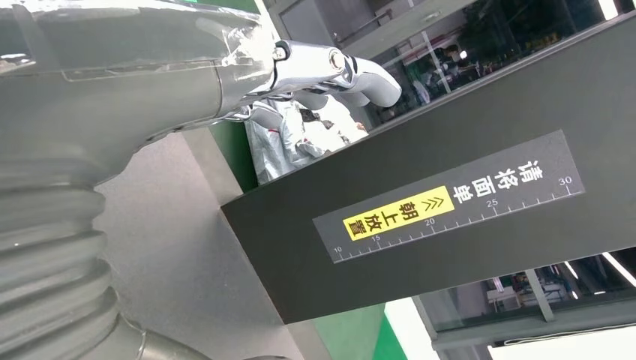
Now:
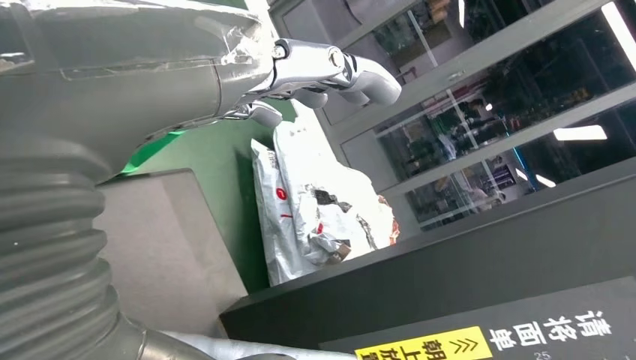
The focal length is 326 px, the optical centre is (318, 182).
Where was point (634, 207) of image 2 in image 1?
[567, 71]
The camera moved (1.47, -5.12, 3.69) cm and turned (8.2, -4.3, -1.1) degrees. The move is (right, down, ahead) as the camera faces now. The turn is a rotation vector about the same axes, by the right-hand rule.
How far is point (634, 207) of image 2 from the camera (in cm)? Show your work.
Match in image 1: (567, 71)
Lens distortion: small
With the camera's turn undone = (567, 71) rotated by (-8.2, 4.3, 1.1) degrees = (599, 121)
Shift in y = 121 - 207 = -86 px
Pixels from centre = 121 - 182 = -61 px
Depth = (focal length · move down - pixels from centre · move ahead) / shift = (326 · (-5.12) - (-61) · 3.69) / (-86) = (-1669.12 - (-225.09)) / (-86) = -1444.03 / (-86) = 16.8 cm
